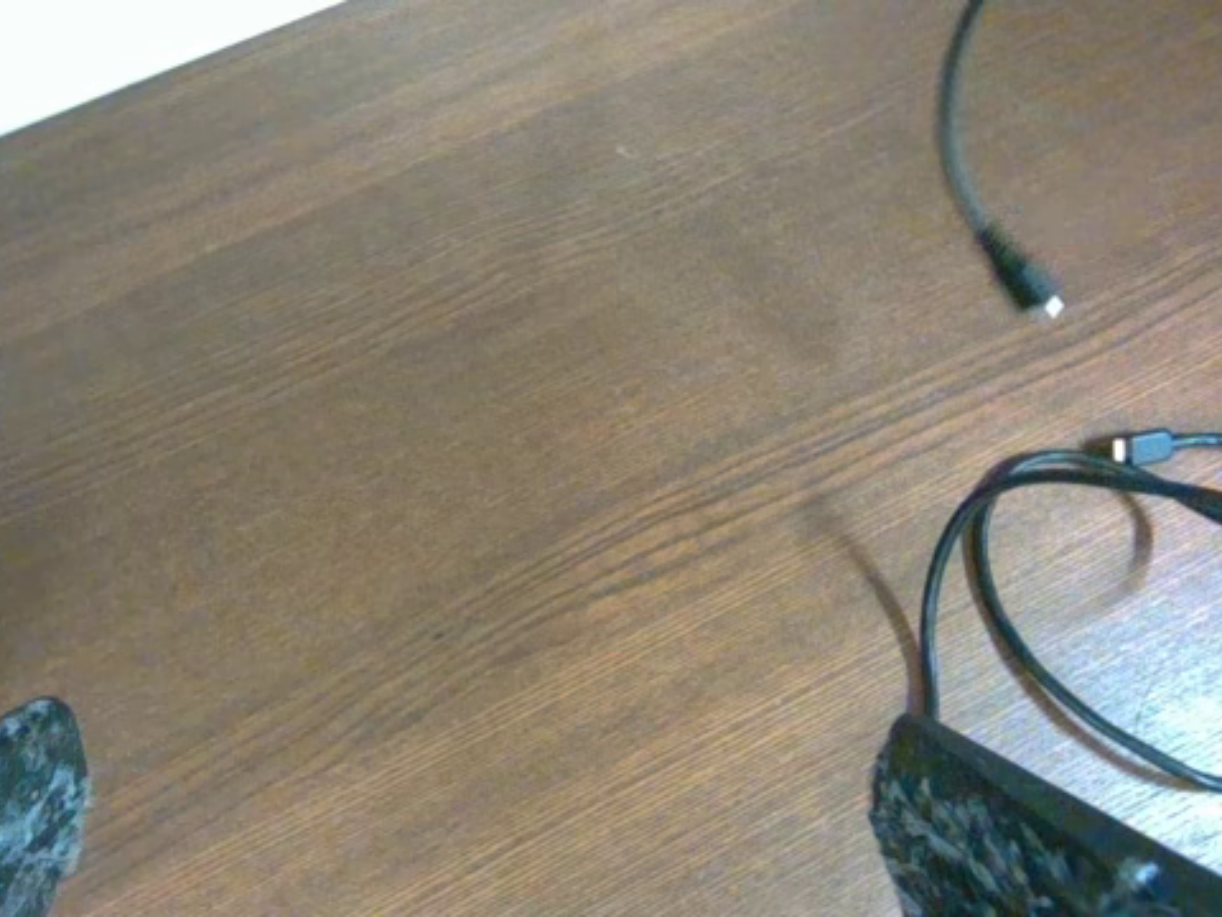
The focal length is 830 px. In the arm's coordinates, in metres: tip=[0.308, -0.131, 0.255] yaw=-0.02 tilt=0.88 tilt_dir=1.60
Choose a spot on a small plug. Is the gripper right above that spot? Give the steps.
Small plug: pixel (1029, 284)
Where the gripper would land: (535, 811)
Gap right in the picture ≈ 0.256 m
Gap up in the picture ≈ 0.247 m
Picture right, in the arm's axes = (cos(yaw), sin(yaw)) = (cos(-0.02), sin(-0.02)) = (1.000, -0.020)
Picture up, in the arm's axes = (-sin(yaw), cos(yaw)) = (0.020, 1.000)
Move = gap right × picture right + gap up × picture up = 0.256 × (1.000, -0.020) + 0.247 × (0.020, 1.000) = (0.261, 0.242) m
New position = tip + move = (0.308, -0.131) + (0.261, 0.242) = (0.569, 0.111) m
Distance to move = √(0.261² + 0.242²) = 0.356 m
Lined up (within 0.02 m)? 0.356 ≥ 0.02, so no
